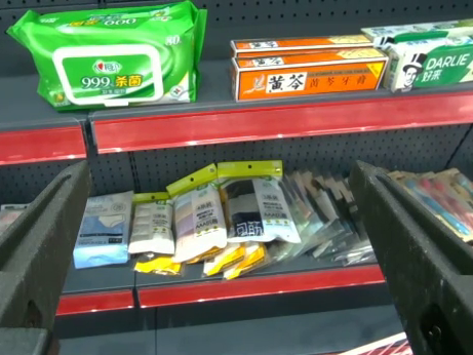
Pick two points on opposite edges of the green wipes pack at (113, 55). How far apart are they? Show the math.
Actual size ~ 18.4 cm
Endpoints: (34, 61), (200, 50)
Size in pixels = sqrt((200 - 34)**2 + (61 - 50)**2) = 166 px
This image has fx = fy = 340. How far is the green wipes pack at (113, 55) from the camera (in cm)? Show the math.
Distance = focal length * actual size / size in pixels = 340 * 18.4 / 166 = 37.7 cm
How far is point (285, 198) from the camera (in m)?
0.78
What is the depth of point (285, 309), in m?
1.07
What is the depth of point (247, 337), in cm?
101.6
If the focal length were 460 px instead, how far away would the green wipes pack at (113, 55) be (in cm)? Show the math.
Distance = focal length * actual size / size in pixels = 460 * 18.4 / 166 = 51.0 cm
